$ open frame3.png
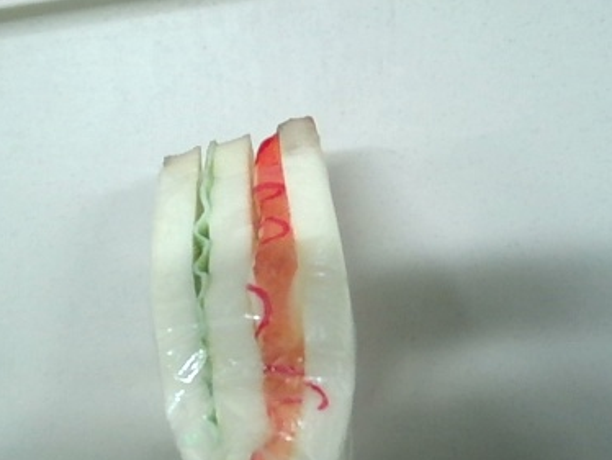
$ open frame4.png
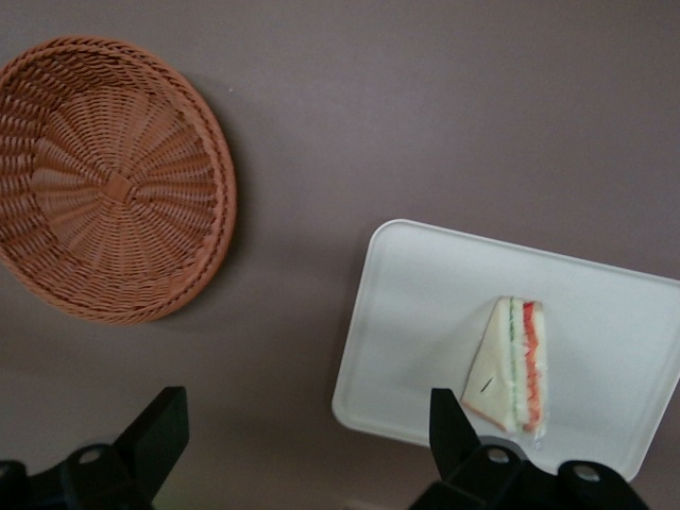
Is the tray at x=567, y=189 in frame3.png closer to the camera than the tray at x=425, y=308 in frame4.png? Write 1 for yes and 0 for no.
1

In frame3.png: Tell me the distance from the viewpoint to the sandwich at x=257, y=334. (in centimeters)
14.3

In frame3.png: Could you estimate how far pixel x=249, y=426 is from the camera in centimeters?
13.4

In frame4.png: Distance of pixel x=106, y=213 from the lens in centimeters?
47.1

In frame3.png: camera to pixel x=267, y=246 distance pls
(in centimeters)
15.3

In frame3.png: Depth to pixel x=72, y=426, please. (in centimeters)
24.8

